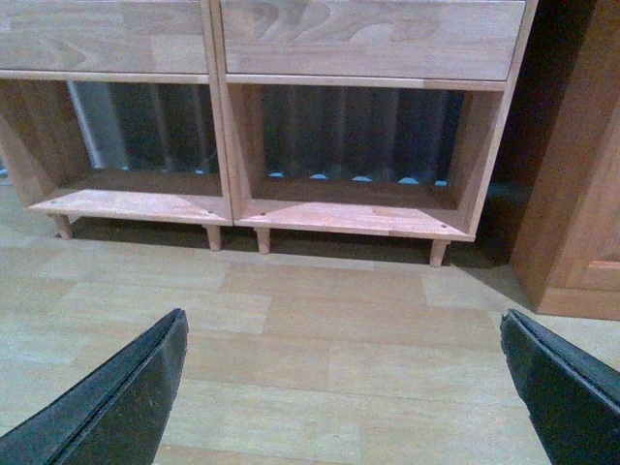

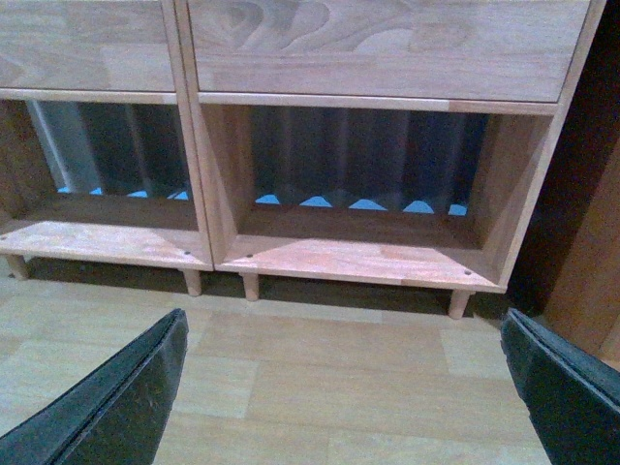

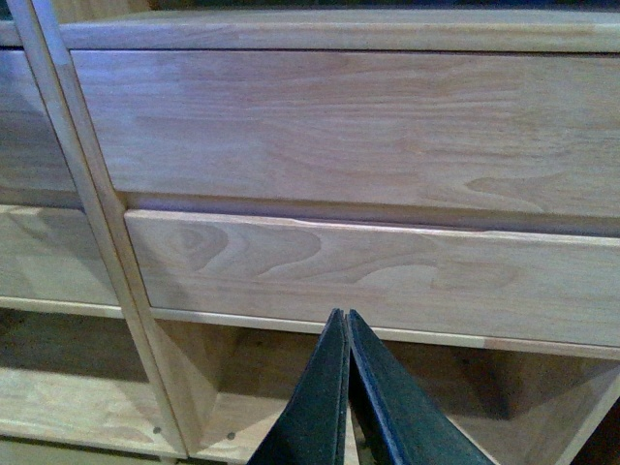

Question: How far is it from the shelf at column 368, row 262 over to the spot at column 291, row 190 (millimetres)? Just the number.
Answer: 109

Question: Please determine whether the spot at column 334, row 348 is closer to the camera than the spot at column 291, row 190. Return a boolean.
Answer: true

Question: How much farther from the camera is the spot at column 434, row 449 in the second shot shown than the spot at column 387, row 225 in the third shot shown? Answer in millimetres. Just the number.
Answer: 240

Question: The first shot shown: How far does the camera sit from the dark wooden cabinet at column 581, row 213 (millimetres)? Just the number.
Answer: 729

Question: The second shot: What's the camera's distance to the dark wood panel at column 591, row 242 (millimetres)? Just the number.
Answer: 660

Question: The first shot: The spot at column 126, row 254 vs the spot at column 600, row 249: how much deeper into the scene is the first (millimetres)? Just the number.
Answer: 318

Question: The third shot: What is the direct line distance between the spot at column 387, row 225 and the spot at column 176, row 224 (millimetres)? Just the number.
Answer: 214

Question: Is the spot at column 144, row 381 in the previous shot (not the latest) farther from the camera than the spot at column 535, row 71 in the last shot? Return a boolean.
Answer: false

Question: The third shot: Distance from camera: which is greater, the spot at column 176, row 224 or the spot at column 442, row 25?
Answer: spot at column 176, row 224

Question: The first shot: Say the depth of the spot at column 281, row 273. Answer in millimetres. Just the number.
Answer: 1011

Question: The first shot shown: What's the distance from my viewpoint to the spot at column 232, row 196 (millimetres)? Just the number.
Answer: 966

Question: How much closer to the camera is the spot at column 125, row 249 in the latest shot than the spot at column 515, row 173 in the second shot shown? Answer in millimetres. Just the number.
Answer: 268

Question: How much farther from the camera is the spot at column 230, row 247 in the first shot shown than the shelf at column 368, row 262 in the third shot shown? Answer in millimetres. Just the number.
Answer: 718

